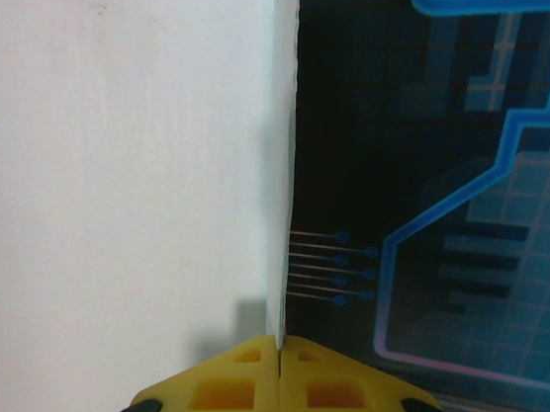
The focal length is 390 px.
distance the point at (x=150, y=254) and the point at (x=329, y=23)
Use millimetres. Just the number.
342
distance the point at (x=401, y=263) and the point at (x=482, y=334)
Use millimetres. Just the number.
153
distance the point at (x=472, y=387) and the point at (x=408, y=108)
Use millimetres. Just the number.
433
How far off is the point at (x=329, y=23) from whoever took this picture (millimetres)? Just the number.
389
